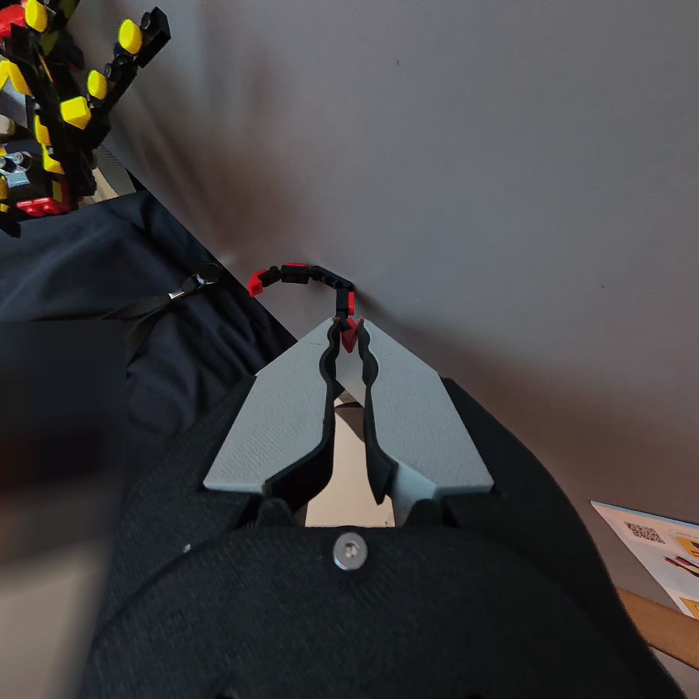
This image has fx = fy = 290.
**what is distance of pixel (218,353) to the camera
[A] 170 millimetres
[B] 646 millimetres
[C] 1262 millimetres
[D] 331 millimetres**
[D] 331 millimetres

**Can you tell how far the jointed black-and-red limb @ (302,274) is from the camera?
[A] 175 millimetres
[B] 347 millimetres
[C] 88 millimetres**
[A] 175 millimetres

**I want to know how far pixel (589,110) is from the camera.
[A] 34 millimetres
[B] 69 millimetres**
[B] 69 millimetres

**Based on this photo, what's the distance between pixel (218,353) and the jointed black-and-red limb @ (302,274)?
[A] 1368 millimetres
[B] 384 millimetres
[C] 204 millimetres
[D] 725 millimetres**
[C] 204 millimetres

